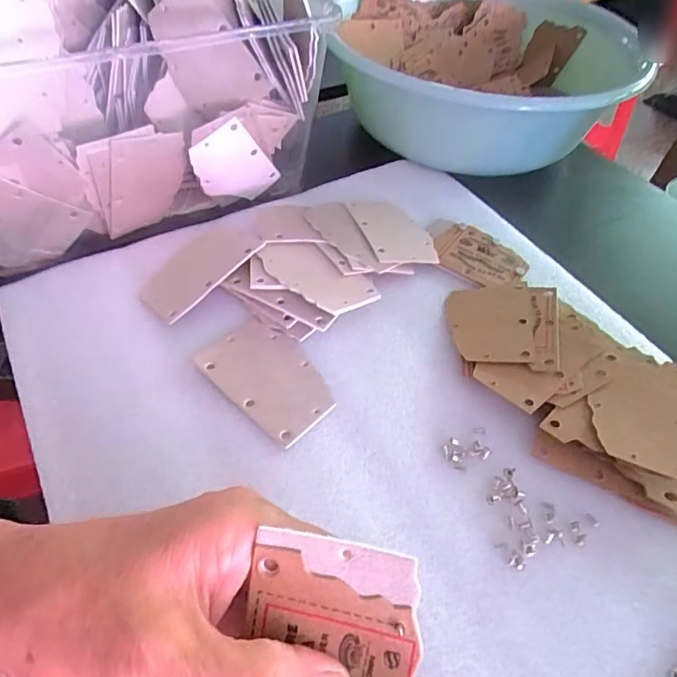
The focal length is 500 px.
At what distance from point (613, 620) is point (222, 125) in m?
0.371

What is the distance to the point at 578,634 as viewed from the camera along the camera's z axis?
226 mm

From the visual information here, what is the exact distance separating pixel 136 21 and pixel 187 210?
13.6 centimetres

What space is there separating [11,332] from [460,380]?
11.51 inches

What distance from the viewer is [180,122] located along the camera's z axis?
37.0cm

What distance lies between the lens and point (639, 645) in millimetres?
223

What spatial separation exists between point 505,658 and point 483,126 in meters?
0.354

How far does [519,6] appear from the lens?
53.5 cm

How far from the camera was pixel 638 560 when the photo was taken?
0.810ft

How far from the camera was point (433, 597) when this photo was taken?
0.764 feet

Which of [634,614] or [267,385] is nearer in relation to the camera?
[634,614]

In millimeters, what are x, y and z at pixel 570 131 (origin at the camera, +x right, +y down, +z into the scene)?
(194, -173, 408)

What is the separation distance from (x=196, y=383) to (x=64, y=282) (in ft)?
0.460

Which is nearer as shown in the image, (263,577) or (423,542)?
(263,577)

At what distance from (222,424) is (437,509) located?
0.129m

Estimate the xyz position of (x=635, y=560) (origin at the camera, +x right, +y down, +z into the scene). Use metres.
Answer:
(0.150, 0.112, 0.247)

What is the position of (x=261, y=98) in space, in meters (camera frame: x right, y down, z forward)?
(-0.057, -0.177, 0.366)

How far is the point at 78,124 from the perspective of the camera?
344 millimetres

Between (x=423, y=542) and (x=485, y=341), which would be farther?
(x=485, y=341)

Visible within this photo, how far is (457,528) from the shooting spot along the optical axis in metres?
0.254

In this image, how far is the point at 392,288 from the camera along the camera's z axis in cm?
35.3

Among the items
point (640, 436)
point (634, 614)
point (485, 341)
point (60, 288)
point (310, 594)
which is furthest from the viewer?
point (60, 288)

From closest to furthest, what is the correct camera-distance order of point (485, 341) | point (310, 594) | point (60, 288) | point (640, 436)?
point (310, 594)
point (640, 436)
point (485, 341)
point (60, 288)
